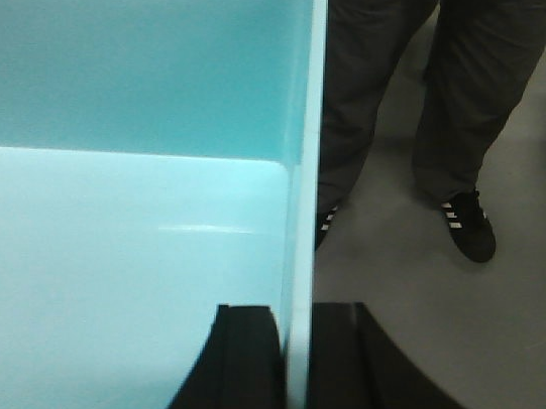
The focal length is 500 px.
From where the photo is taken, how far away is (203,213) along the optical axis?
0.23 meters

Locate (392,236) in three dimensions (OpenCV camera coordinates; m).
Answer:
(0.312, 0.083, 1.300)

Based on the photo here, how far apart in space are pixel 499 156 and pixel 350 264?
0.59m

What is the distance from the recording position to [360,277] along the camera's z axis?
48.43 inches

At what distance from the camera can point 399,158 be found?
4.746 ft

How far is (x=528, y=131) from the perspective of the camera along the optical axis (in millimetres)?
1509

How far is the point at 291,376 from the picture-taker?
0.299ft

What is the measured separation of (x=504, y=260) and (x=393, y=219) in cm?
29.3

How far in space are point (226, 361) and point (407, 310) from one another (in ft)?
3.81

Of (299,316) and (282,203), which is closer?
(299,316)

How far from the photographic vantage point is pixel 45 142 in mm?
244

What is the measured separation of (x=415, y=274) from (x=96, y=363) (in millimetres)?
1108

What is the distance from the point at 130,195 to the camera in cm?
23.1

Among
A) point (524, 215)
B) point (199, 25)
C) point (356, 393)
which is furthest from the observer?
point (524, 215)

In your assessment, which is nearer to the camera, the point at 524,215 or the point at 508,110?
the point at 508,110

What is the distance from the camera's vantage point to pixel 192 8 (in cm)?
20.8

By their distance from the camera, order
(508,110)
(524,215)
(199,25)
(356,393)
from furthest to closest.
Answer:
(524,215), (508,110), (199,25), (356,393)

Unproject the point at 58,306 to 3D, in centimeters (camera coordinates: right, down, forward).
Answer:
(-9.4, 4.5, 22.3)

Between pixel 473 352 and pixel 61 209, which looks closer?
pixel 61 209

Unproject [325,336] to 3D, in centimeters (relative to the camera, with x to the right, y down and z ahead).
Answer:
(1.0, 2.5, 9.5)

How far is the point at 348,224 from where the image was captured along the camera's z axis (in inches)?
51.81

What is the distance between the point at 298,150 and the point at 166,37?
0.319 feet

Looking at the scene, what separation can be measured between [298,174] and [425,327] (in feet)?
3.69
